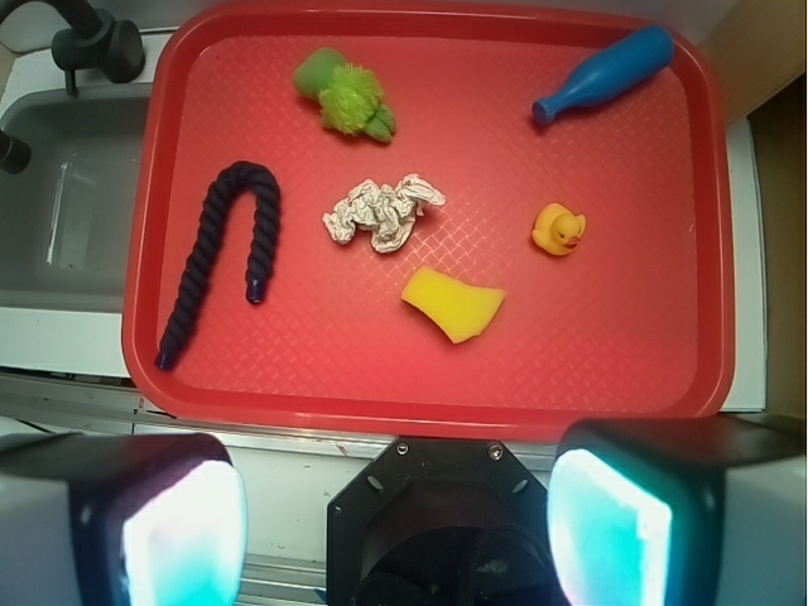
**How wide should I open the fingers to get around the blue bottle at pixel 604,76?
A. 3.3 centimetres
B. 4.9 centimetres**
A

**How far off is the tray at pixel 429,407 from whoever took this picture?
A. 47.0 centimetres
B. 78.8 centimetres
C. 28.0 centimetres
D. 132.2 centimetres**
C

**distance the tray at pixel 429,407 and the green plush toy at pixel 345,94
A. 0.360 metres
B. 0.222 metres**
B

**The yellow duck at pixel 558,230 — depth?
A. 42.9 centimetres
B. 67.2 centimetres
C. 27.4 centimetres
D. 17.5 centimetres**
C

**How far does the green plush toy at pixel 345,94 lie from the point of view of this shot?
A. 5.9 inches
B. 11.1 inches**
B

